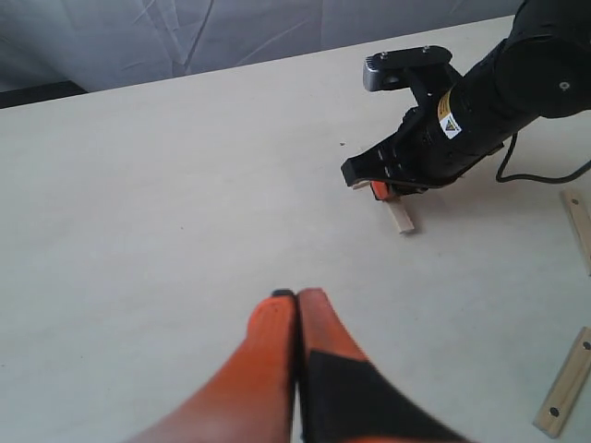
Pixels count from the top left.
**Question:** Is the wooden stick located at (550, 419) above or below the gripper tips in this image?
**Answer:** below

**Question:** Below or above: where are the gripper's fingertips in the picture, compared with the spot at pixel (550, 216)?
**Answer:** below

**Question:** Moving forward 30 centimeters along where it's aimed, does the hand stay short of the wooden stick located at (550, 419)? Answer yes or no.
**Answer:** no

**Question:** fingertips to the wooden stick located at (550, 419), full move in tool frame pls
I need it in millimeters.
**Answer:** right 209, then down 229, then forward 189

